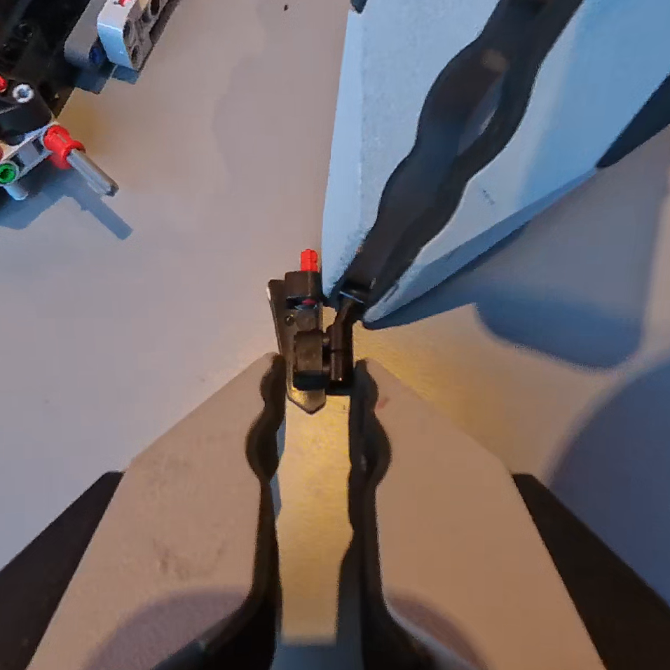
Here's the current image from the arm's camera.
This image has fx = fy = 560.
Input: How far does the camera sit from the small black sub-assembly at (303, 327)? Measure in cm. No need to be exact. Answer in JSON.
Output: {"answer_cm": 16}
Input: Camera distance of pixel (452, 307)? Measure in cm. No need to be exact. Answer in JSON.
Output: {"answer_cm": 17}
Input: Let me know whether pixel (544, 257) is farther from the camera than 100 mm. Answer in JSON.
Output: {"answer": true}
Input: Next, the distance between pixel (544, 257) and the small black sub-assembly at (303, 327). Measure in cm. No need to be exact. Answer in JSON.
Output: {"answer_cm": 7}
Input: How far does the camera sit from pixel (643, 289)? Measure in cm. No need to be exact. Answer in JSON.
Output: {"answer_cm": 17}
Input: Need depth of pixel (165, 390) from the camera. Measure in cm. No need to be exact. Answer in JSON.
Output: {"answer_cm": 15}
